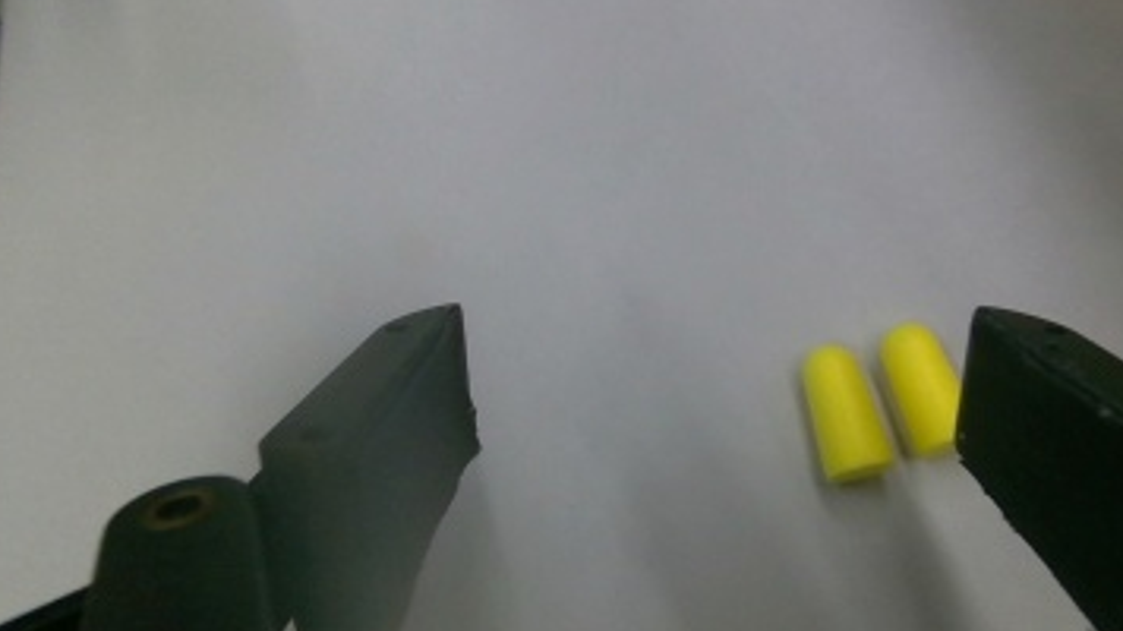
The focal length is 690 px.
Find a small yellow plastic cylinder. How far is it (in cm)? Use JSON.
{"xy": [856, 446], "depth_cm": 11.9}
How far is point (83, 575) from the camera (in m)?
0.129
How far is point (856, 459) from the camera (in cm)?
11.8
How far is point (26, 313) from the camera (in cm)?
15.2
